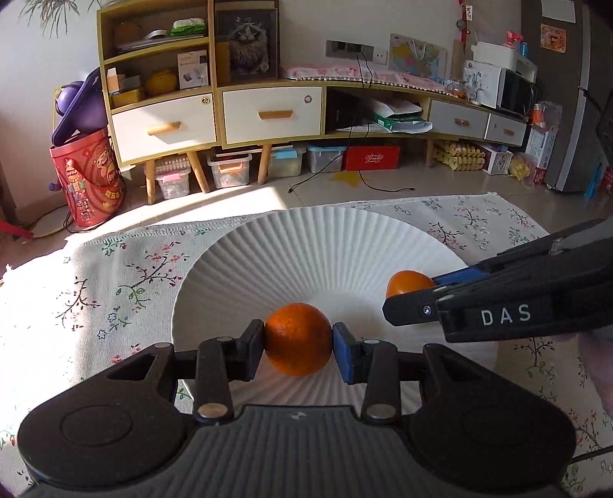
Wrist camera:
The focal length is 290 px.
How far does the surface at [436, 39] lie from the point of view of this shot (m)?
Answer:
About 1.074 m.
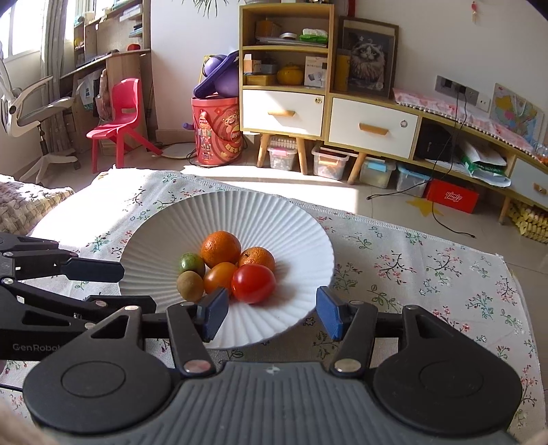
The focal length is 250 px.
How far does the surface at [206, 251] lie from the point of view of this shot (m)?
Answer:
About 0.241 m.
